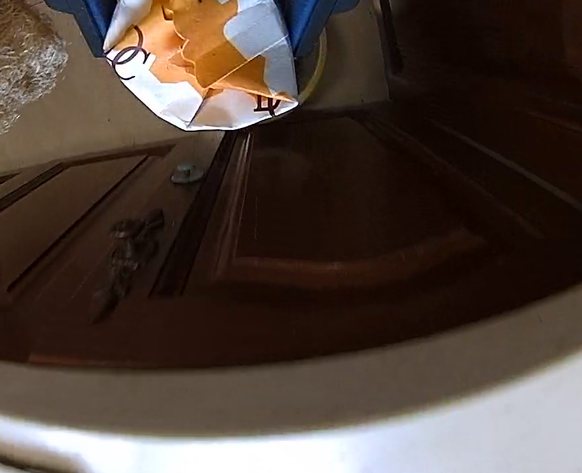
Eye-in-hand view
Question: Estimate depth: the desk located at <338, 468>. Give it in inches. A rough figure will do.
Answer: Depth: 6 inches.

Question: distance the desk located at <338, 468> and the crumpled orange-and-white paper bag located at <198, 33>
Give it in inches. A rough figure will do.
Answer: ~6 inches

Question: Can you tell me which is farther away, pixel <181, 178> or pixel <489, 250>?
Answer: Pixel <181, 178>, I'd say.

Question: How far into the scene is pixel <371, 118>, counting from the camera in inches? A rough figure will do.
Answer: Close to 26 inches.

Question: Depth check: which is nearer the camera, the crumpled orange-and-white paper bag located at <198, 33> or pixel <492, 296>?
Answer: The crumpled orange-and-white paper bag located at <198, 33> is in front.

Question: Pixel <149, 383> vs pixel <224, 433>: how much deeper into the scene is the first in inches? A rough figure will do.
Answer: 1 inch more distance.

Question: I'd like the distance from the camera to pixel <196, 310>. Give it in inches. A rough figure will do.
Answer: I'd say 9 inches.

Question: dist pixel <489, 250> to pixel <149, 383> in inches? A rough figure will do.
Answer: My estimate is 8 inches.

